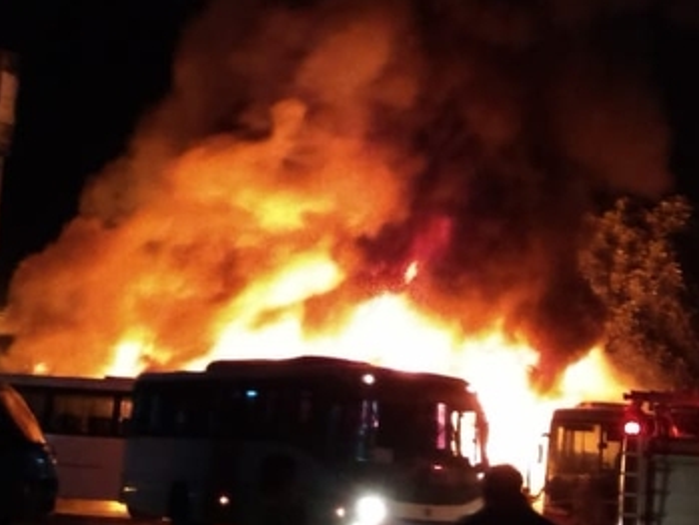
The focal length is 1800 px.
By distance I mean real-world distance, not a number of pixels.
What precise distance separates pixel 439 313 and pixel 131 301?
720cm

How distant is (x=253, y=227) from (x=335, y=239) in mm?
1881

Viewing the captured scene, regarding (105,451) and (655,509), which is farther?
(105,451)

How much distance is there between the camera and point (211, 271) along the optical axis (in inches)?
1614

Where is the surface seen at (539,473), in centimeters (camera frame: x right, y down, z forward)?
(341, 378, 3236)

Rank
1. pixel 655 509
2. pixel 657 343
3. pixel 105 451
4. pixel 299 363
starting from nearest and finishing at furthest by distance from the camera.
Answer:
pixel 655 509, pixel 299 363, pixel 105 451, pixel 657 343

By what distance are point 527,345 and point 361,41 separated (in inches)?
334

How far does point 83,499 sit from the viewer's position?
36.7 meters

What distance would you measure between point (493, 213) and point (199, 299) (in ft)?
24.6

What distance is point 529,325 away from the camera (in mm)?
43263

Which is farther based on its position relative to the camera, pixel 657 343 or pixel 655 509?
pixel 657 343

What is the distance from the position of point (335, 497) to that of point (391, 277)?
54.6 ft

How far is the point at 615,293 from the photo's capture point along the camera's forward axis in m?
43.2

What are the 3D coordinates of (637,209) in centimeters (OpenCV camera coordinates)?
(707, -130, 4406)

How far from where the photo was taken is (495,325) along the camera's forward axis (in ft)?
141

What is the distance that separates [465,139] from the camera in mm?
42312

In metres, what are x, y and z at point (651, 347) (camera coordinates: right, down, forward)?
(7.19, 2.02, 42.84)

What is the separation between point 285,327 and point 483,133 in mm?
6598

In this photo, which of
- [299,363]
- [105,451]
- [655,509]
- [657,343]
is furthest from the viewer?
[657,343]

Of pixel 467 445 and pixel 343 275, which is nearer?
pixel 467 445

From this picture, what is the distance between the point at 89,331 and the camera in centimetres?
4226

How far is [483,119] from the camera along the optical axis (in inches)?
1663

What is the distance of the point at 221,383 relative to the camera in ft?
93.3
